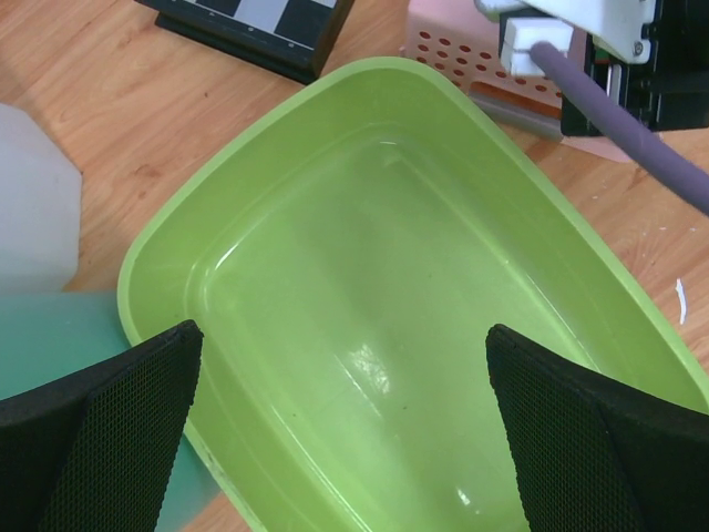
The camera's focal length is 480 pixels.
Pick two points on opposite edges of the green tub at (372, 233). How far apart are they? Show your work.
True span ≈ 28.2 cm
Edges: (210, 470), (573, 208)
Span in pixels = √((573 - 210)² + (470 - 208)²) = 448 px
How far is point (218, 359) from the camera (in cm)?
38.8
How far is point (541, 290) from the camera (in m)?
0.369
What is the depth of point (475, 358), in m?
0.372
